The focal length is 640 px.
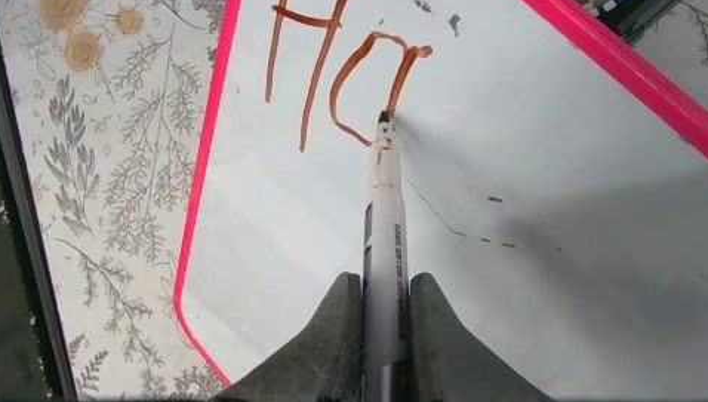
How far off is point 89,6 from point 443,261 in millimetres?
365

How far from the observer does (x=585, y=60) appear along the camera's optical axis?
135 mm

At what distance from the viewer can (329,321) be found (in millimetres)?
109

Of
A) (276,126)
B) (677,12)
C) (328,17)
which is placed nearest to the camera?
(328,17)

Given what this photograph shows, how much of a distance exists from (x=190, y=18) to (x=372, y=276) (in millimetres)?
342

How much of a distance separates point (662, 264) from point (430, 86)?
0.239 feet

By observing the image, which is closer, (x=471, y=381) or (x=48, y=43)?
(x=471, y=381)

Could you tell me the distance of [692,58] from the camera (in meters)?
0.35

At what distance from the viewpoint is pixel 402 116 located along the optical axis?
0.595 feet

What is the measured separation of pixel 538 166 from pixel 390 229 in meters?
0.04

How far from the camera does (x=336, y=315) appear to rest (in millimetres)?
113

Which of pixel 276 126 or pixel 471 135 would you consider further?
pixel 276 126

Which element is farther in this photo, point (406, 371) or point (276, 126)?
point (276, 126)

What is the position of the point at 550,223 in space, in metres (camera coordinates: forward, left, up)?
(0.160, -0.050, -0.006)

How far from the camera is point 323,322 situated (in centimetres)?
10.8

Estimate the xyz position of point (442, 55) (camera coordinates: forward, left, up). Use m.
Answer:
(0.162, -0.023, 0.037)

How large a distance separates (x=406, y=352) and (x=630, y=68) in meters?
0.07

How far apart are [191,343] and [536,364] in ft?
0.82

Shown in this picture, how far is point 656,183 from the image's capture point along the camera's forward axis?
135 millimetres

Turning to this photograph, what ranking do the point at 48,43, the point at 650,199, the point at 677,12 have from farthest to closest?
the point at 48,43
the point at 677,12
the point at 650,199

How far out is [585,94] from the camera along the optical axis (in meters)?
0.14

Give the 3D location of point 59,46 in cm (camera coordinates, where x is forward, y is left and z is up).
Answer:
(45.5, 20.3, 10.7)

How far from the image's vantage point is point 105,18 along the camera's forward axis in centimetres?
44.8
